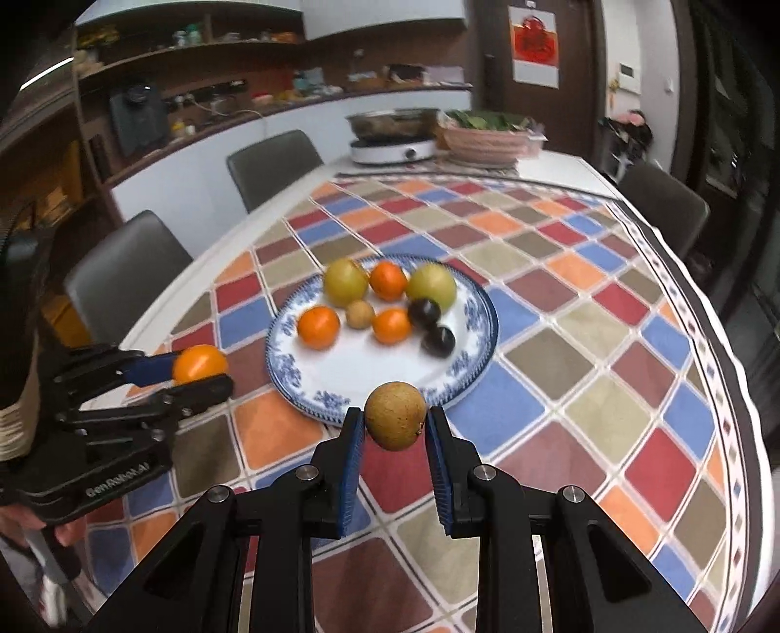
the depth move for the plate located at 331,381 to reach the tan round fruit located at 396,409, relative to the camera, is closer
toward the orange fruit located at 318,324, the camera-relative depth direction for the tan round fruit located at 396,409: farther
